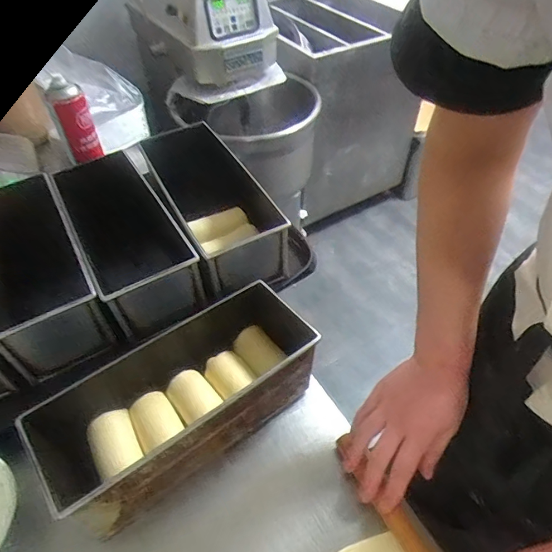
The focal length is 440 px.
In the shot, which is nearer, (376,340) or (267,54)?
(267,54)

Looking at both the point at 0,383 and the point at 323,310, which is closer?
the point at 0,383

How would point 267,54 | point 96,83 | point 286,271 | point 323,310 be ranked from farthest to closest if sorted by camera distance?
point 323,310 > point 267,54 > point 96,83 > point 286,271

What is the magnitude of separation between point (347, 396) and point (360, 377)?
4.10 inches

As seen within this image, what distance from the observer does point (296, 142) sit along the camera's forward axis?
1422 millimetres

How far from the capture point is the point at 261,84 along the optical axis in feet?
4.87

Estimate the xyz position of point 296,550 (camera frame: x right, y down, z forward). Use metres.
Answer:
(0.030, 0.403, 0.649)

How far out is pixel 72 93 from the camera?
71.8cm

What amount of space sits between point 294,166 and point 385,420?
3.697 feet

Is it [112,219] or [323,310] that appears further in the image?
[323,310]

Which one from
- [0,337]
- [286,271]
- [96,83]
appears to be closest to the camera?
[0,337]

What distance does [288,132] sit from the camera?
1.36 meters

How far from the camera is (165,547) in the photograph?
616mm

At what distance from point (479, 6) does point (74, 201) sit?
2.009 ft

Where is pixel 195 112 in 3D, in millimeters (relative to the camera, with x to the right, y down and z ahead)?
(-235, -477, 1291)

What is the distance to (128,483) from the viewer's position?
1.506 feet

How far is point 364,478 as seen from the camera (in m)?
0.53

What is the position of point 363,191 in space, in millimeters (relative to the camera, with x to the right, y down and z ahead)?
(454, -436, 2286)

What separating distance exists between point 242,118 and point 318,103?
0.28 meters

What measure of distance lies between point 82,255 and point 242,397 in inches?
10.72

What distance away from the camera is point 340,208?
2.25 m

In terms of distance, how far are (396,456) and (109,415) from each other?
1.172ft

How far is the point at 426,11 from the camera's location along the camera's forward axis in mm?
301
